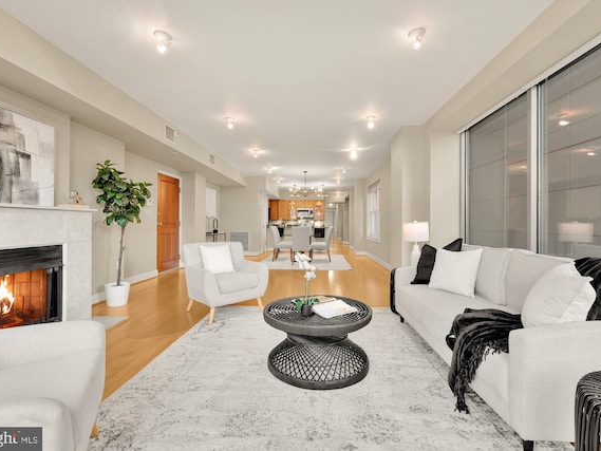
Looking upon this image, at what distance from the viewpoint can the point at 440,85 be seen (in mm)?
3474

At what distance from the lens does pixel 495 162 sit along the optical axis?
3.65 metres

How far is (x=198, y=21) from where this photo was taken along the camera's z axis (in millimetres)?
2420

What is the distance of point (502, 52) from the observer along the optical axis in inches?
110

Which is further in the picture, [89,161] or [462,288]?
[89,161]

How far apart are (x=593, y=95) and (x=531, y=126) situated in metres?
0.60

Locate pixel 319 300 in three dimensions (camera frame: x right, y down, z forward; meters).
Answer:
(0.15, 0.60, 2.38)

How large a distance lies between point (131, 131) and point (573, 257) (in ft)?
16.8

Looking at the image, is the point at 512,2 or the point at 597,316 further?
the point at 512,2

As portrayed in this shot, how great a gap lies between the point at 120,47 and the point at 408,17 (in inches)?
99.1

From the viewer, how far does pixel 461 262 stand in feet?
8.78

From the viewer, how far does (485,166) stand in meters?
3.92

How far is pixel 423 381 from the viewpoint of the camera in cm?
202

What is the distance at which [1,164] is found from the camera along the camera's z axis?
109 inches

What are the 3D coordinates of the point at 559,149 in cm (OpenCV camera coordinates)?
(233, -68, 264)

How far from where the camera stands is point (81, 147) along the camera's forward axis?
396cm

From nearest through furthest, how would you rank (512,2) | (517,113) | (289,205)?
(512,2)
(517,113)
(289,205)

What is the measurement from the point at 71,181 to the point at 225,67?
2.47 meters

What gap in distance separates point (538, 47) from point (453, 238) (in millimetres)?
2745

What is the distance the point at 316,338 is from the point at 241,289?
4.94ft

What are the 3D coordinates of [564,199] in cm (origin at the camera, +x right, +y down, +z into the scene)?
(233, -23, 259)

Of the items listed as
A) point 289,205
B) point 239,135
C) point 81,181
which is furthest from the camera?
point 289,205

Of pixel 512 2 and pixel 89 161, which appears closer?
pixel 512 2
